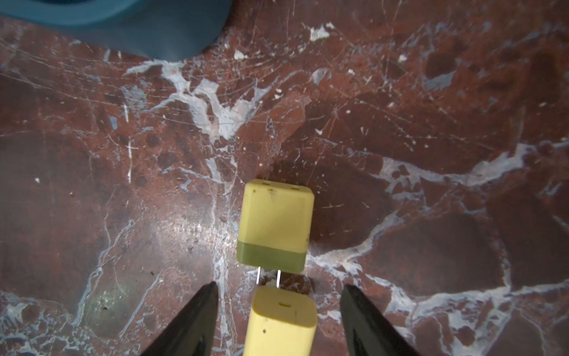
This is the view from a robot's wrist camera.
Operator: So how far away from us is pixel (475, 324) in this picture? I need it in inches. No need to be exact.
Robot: 5 in
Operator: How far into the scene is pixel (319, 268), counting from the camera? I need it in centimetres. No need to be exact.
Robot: 14 cm
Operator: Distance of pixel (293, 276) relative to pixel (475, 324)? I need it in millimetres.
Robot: 128 mm
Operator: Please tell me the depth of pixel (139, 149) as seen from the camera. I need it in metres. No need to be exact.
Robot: 0.14 m
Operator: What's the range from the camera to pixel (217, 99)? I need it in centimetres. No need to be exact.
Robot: 13 cm
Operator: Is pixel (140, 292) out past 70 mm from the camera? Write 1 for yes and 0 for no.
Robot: 1
